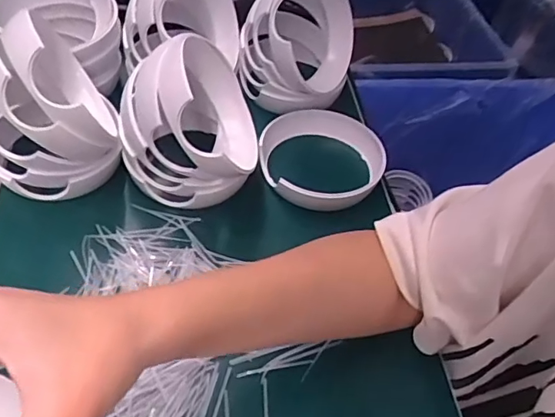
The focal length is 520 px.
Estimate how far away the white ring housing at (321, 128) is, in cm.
49.7
